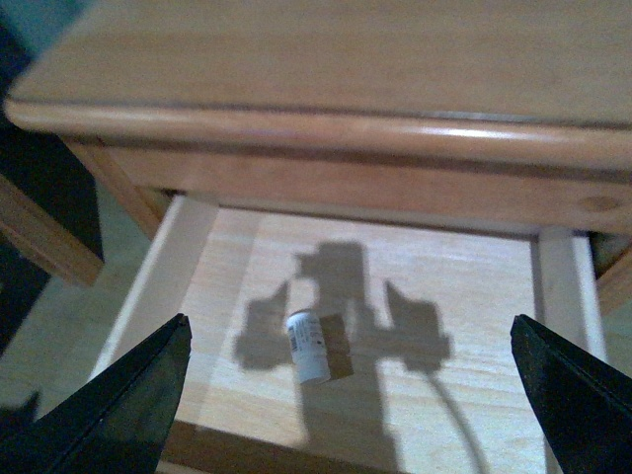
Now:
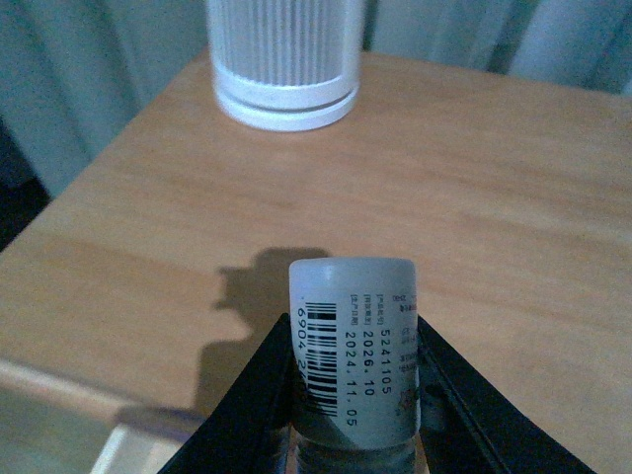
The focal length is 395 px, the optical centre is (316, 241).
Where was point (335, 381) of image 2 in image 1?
moved
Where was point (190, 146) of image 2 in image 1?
out of view
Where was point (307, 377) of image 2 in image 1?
moved
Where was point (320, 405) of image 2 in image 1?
moved
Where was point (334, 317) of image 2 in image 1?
moved
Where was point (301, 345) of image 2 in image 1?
moved
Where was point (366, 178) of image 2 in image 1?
out of view
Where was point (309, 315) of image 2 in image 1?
moved
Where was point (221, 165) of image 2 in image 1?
out of view
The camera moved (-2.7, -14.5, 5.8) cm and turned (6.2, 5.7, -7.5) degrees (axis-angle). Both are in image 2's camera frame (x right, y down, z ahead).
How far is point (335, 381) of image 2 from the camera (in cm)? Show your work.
In image 1: it moved, so can't triangulate
Depth ≈ 7.9 cm
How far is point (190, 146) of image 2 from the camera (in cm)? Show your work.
In image 1: out of view, so can't triangulate
Depth ≈ 30.8 cm
